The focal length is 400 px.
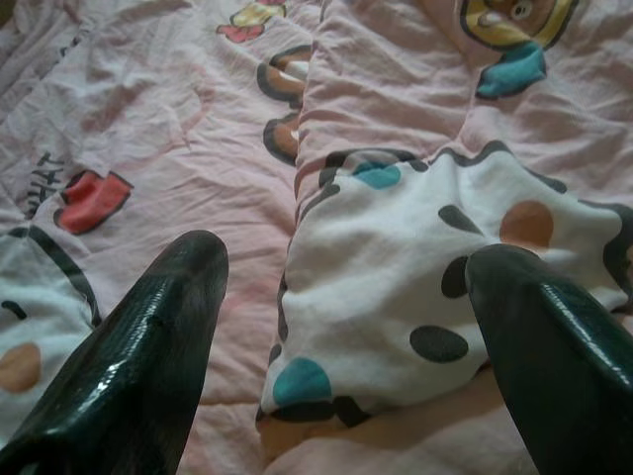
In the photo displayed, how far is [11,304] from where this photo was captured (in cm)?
27.6

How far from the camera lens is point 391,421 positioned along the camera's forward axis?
0.586 feet

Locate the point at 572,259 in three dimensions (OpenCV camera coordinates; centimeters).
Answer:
(12.7, 1.2, 19.5)

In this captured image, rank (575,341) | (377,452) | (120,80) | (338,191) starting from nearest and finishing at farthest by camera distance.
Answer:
1. (575,341)
2. (377,452)
3. (338,191)
4. (120,80)

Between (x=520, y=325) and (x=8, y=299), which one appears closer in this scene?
(x=520, y=325)

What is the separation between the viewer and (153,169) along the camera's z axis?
0.349 metres

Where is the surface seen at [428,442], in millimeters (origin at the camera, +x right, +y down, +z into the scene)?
(50, 91, 174)

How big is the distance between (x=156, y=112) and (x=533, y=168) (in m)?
0.344

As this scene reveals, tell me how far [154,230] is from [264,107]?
0.156 metres

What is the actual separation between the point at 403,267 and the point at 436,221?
0.030m

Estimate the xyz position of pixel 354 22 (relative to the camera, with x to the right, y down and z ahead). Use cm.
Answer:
(3.2, -18.0, 33.1)

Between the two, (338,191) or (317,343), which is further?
(338,191)

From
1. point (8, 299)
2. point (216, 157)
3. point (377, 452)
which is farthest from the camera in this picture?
point (216, 157)

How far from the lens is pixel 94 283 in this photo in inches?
11.38

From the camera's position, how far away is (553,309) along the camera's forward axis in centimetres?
6.7

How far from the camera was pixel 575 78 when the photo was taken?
0.805 feet

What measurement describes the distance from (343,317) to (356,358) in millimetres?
19

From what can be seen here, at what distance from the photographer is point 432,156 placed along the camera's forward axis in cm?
25.1

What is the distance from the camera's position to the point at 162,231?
12.00 inches

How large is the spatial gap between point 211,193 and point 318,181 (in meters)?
0.113

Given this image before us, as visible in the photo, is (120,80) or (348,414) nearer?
(348,414)

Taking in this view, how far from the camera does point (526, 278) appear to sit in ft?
0.251
